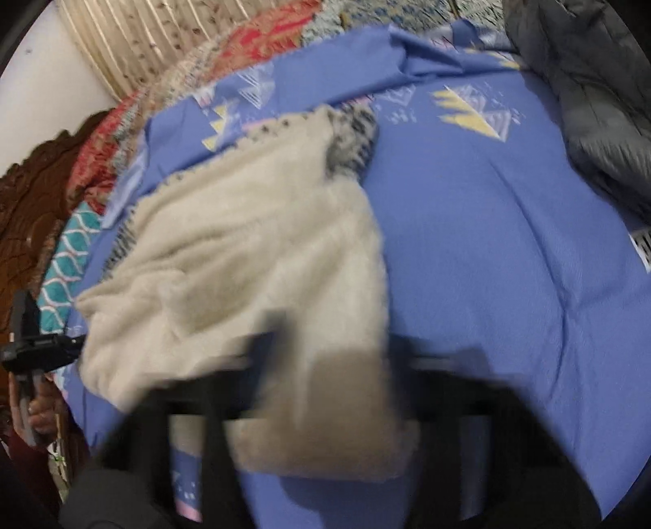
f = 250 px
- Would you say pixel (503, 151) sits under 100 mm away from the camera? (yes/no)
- No.
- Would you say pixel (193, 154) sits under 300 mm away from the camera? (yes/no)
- No.
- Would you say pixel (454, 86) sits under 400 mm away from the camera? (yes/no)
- Yes.
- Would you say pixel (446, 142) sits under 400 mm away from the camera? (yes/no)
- Yes.
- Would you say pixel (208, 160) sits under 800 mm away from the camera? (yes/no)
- Yes.
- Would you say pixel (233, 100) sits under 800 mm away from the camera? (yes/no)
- Yes.
